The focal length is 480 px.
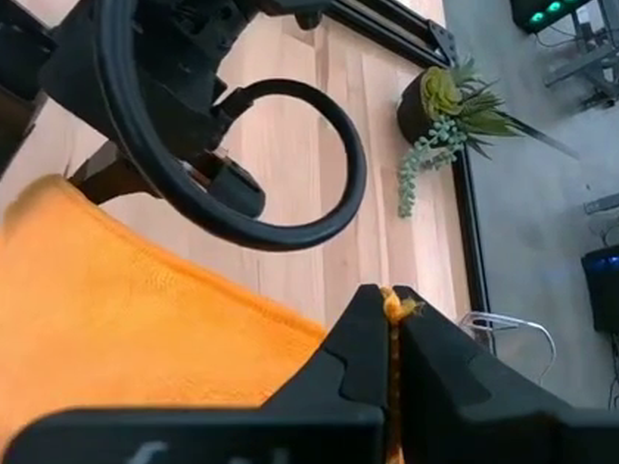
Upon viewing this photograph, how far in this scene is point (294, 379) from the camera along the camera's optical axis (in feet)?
0.217

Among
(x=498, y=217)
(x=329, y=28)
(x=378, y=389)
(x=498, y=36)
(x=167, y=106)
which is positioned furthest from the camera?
(x=498, y=36)

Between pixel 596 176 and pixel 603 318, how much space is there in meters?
1.156

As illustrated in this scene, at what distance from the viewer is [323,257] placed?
1.623 feet

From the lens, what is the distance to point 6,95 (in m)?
0.199

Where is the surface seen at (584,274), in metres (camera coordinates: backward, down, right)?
(-2.821, 0.263, 1.690)

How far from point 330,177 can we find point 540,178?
8.780 feet

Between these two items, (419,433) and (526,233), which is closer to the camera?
(419,433)

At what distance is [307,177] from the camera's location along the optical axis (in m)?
0.510

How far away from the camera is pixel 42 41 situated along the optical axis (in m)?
0.202

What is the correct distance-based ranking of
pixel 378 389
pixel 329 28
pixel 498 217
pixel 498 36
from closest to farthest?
1. pixel 378 389
2. pixel 329 28
3. pixel 498 217
4. pixel 498 36

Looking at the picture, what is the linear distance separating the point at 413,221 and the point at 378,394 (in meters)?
0.547

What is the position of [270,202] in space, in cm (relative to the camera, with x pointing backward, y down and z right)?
(-47.2, -2.9, -3.7)

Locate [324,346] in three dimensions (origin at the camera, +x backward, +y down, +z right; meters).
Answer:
(-0.076, 0.018, 0.003)

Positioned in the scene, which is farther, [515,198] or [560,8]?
[560,8]

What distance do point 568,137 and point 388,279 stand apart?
326.3 cm

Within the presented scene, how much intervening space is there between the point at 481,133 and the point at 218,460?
0.611 m

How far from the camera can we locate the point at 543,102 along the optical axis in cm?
314.1

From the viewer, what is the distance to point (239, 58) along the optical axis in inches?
19.64

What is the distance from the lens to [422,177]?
24.76 inches

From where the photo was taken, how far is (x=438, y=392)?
6.6cm

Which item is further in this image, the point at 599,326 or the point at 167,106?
the point at 599,326

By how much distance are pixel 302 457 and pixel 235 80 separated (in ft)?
1.601
